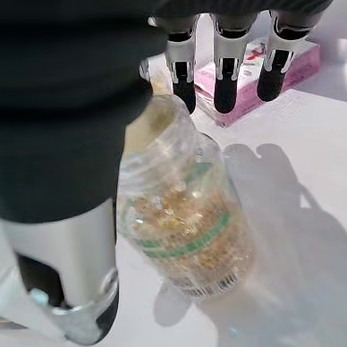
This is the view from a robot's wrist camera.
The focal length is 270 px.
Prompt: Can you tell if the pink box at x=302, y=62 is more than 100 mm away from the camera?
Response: yes

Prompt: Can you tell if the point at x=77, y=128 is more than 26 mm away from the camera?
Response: yes

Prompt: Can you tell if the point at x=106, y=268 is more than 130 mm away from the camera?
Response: no

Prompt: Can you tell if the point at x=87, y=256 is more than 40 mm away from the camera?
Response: yes

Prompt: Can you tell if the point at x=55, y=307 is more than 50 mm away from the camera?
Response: yes

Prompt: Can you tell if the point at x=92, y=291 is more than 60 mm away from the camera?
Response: yes

